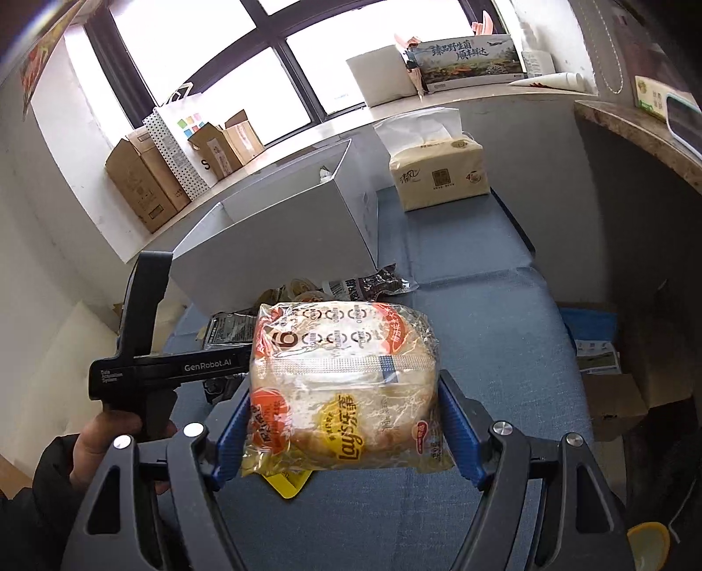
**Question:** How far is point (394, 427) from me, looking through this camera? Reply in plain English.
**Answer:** That's 3.3 inches.

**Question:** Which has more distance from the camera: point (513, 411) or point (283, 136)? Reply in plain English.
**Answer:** Point (283, 136), I'd say.

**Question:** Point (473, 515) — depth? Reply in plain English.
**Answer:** Maybe 4.4 inches.

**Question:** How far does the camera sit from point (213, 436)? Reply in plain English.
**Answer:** 2.6 inches or so.

